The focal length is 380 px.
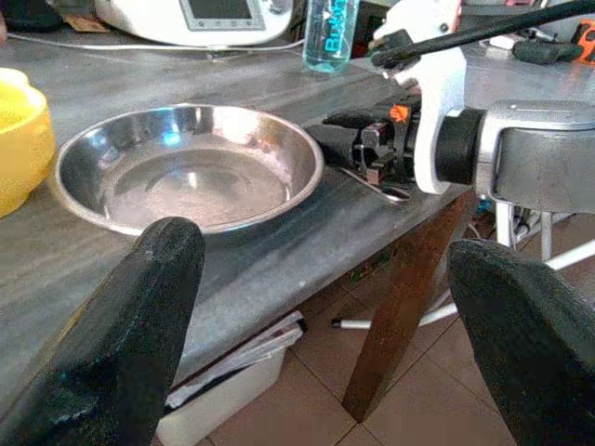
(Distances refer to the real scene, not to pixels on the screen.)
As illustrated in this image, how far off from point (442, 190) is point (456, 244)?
0.530ft

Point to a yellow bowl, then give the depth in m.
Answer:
[19, 139], 0.190 m

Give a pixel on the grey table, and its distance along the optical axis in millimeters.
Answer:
[278, 251], 222 millimeters

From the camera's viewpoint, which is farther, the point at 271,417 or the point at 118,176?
the point at 271,417

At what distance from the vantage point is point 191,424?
2.285ft

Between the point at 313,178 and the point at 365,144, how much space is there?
5.1 centimetres

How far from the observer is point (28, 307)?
6.80 inches

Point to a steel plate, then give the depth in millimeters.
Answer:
(187,167), 272 millimeters

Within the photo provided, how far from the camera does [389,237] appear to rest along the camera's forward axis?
0.249 meters

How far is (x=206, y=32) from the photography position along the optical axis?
1.752 ft

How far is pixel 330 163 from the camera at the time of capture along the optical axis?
288 mm

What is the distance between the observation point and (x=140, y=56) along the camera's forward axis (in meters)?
0.505

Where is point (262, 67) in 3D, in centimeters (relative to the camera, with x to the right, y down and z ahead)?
(-5.2, -21.4, 52.5)

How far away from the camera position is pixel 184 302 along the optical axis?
8.6 centimetres

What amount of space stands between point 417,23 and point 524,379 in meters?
0.205

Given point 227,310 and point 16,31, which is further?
point 16,31

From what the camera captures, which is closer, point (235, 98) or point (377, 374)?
point (235, 98)

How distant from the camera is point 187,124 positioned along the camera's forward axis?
0.287m

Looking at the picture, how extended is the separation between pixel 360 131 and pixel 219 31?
0.387m

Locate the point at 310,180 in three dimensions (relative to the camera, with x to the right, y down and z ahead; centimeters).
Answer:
(0.7, -2.6, 24.6)
